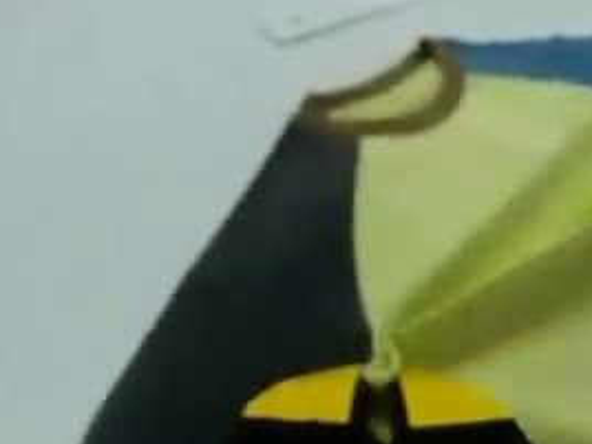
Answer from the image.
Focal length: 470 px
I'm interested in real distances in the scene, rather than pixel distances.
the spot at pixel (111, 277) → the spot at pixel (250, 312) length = 0.085 meters
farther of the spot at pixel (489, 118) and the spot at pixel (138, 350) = The spot at pixel (489, 118)
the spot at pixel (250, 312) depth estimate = 0.225 meters
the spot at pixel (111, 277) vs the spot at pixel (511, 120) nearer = The spot at pixel (111, 277)
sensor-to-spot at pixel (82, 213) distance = 0.280 meters
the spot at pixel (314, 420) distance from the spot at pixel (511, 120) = 0.278 meters
